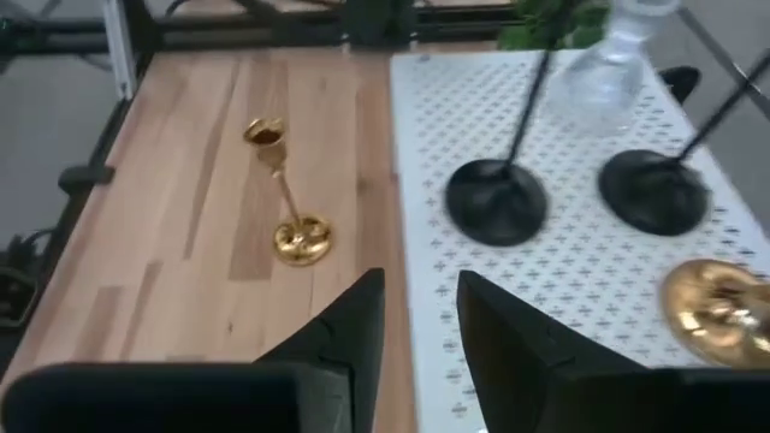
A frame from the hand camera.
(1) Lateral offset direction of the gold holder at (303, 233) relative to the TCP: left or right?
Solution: Left
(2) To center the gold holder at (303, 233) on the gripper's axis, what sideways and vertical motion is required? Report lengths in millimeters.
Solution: Left: 101 millimeters and down: 108 millimeters
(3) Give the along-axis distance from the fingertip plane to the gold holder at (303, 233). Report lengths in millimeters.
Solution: About 297 millimeters
